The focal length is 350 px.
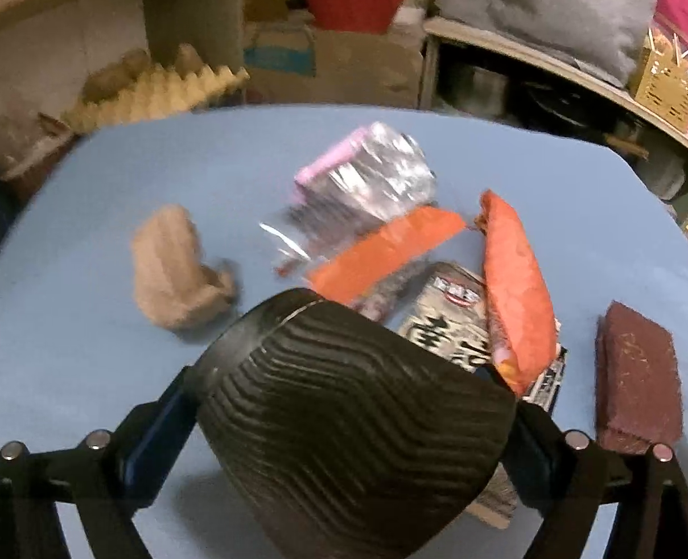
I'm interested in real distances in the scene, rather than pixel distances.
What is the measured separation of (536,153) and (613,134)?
57.9cm

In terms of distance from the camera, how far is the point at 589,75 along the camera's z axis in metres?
0.515

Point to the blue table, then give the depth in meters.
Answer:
(50, 349), 0.153 meters

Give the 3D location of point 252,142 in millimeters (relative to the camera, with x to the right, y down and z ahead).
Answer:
(-81, -122, 289)

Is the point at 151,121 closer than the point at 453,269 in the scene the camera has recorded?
No

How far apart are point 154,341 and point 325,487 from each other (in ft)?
0.447

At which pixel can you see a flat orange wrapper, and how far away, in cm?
(386, 253), 14.8 cm

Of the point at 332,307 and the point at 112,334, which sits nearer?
the point at 332,307

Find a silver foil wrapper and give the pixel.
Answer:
(369, 173)

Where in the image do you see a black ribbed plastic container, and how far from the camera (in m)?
[352,463], 0.073 m

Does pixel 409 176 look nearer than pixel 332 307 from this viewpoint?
No

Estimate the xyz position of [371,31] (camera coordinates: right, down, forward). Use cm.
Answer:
(5.6, -47.7, 55.2)

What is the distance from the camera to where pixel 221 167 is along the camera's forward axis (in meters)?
0.266

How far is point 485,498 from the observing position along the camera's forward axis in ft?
0.404

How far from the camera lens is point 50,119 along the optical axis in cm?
34.2

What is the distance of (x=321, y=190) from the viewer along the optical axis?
0.174 metres

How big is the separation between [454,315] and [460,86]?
710 millimetres

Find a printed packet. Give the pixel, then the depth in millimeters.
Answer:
(449, 315), 176 millimeters

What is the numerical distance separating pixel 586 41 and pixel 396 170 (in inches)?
27.93

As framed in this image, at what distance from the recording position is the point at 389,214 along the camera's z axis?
16.0 centimetres

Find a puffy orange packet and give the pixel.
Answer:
(514, 292)

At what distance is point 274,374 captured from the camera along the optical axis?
3.23 inches

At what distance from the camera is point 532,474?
0.226 feet
